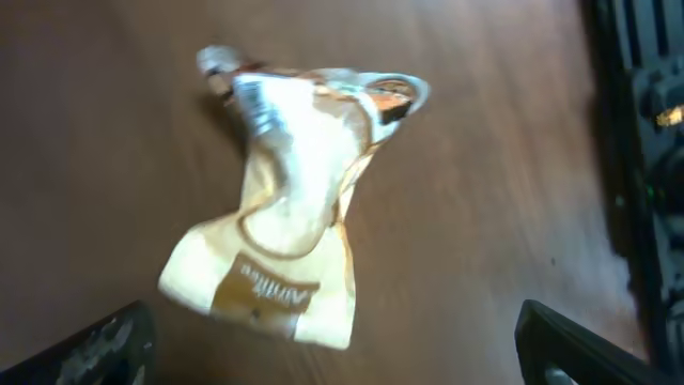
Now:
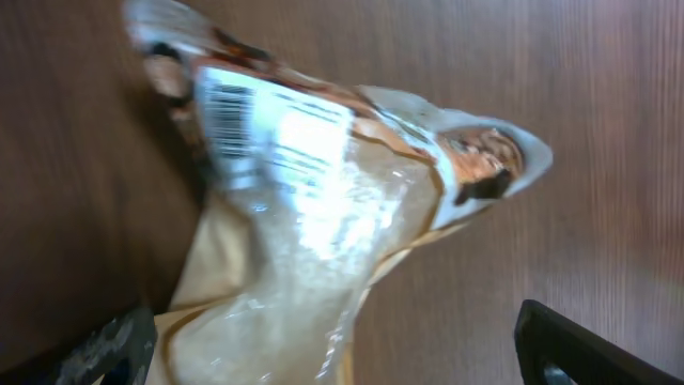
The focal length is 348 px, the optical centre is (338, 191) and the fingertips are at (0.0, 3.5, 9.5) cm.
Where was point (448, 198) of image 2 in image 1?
[375, 121]
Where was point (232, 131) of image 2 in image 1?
[254, 103]
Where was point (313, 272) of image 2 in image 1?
[312, 177]
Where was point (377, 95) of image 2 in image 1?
[326, 72]
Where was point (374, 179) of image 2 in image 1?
[330, 116]
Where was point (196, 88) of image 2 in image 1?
[234, 87]
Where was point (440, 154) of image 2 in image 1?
[363, 96]
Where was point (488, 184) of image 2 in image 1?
[400, 109]
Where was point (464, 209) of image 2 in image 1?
[390, 126]
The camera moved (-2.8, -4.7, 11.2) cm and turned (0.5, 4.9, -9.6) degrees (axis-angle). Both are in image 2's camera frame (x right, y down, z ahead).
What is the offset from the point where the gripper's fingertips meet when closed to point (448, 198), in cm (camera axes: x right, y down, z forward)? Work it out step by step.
Match in image 1: (375, 121)
Lens distortion: small
Without the rotation = (375, 121) rotated by (-0.5, -4.9, 9.6) degrees = (356, 129)
Disparity in x = 356 - 448 = -92 px
Pixels from centre = 356 - 338 = 18 px
Depth = (focal length · move right - pixels from centre · move ahead) / disparity = (348 · (-2.8) - 18 · 11.2) / (-92) = (-974.4 - 201.6) / (-92) = -1176 / (-92) = 12.8 cm
Right of the camera = (x - centre x) · depth / focal length = (448 - 338) · 12.8 / 348 = 4.0 cm
Down from the camera = (y - centre y) · depth / focal length = (198 - 191) · 12.8 / 348 = 0.3 cm
From the fingertips = (right, down, depth) - fingertips = (4.0, 0.3, 12.8) - (0.0, 3.5, 9.5) = (4.0, -3.2, 3.3) cm
Between the fingers? no
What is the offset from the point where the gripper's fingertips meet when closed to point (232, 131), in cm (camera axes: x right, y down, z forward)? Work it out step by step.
Match in image 1: (254, 103)
Lens distortion: small
Without the rotation = (254, 103) rotated by (-0.5, -4.9, 9.6) degrees = (238, 89)
Disparity in y = 89 - 131 = -42 px
Pixels from centre = 89 - 191 = -102 px
Depth = (focal length · move down - pixels from centre · move ahead) / disparity = (348 · (-4.7) - (-102) · 11.2) / (-42) = (-1635.6 - (-1142.4)) / (-42) = -493.2 / (-42) = 11.7 cm
Right of the camera = (x - centre x) · depth / focal length = (232 - 338) · 11.7 / 348 = -3.6 cm
Down from the camera = (y - centre y) · depth / focal length = (131 - 191) · 11.7 / 348 = -2.0 cm
From the fingertips = (right, down, depth) - fingertips = (-3.6, -2.0, 11.7) - (0.0, 3.5, 9.5) = (-3.6, -5.5, 2.2) cm
Between the fingers? no
